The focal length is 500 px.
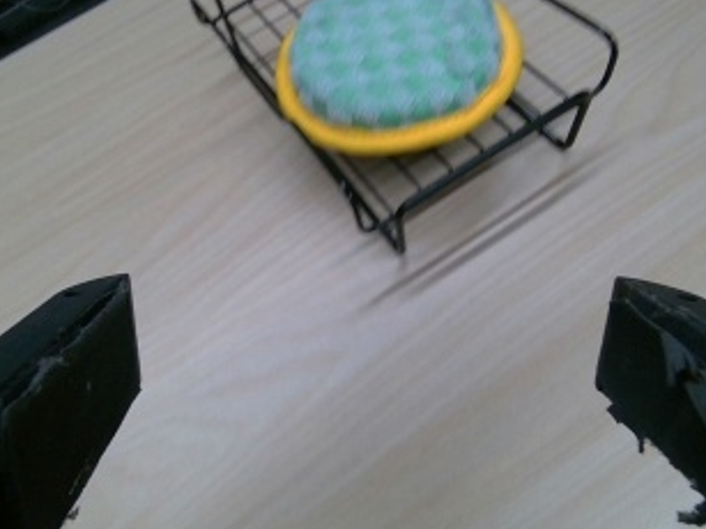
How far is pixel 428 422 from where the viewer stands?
22.4 centimetres

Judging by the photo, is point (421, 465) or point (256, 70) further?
point (256, 70)

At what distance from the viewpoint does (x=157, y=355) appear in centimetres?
25.4

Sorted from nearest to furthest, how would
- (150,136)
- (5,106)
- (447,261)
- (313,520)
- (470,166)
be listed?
(313,520) → (470,166) → (447,261) → (150,136) → (5,106)

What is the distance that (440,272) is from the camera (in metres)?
0.254

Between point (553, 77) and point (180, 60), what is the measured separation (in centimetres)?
24.9

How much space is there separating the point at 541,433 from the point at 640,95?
196 mm

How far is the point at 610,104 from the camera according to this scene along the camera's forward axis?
0.936ft

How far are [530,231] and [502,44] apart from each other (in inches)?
3.54

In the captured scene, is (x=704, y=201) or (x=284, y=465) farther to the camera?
(x=704, y=201)

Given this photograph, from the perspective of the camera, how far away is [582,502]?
0.666 feet

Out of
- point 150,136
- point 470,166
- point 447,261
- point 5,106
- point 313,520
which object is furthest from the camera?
point 5,106

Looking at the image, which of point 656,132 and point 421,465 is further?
point 656,132

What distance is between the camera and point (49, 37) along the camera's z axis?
15.24 inches

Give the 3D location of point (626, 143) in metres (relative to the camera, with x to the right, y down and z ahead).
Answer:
(0.144, -0.064, 0.273)

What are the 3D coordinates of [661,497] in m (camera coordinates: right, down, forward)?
(0.120, 0.091, 0.201)

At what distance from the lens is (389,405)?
0.229 m

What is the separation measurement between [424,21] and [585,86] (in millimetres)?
114

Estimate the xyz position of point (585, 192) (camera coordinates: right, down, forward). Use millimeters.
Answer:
(118, -37, 263)

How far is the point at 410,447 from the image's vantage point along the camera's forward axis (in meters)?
0.220

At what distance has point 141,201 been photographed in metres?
0.300

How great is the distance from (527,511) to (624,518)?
1.40 inches

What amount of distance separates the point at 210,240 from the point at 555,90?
0.216 m
